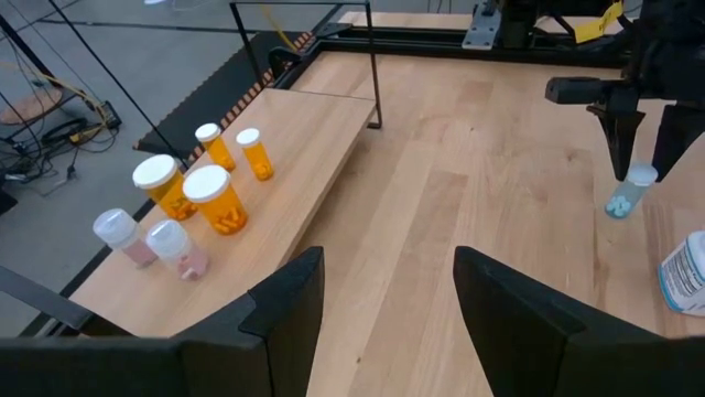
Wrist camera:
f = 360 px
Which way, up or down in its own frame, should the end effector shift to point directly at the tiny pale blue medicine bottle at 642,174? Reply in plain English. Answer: For pointing at the tiny pale blue medicine bottle at 642,174, the required vertical shift in the tool frame is down.
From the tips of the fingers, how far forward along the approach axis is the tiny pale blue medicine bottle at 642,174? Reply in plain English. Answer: About 23 centimetres, forward only.
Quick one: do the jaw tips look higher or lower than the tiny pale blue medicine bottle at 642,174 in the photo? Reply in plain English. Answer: In the photo, the jaw tips appear lower than the tiny pale blue medicine bottle at 642,174.
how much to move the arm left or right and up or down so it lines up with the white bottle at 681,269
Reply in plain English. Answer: 27 centimetres to the right and 10 centimetres down, then it's aligned.
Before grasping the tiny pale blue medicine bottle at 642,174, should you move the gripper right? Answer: yes
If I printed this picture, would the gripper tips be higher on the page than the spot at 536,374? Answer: Yes.
